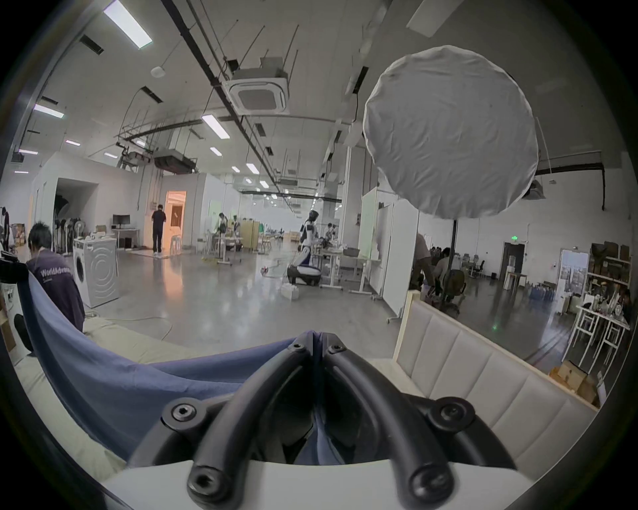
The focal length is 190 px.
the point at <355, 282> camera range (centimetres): 446.9
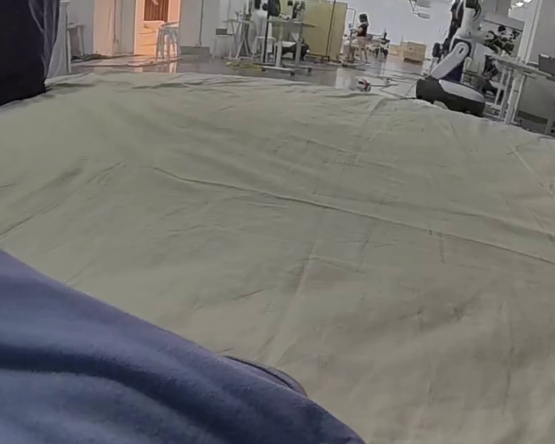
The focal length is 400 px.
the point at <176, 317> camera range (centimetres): 18.6
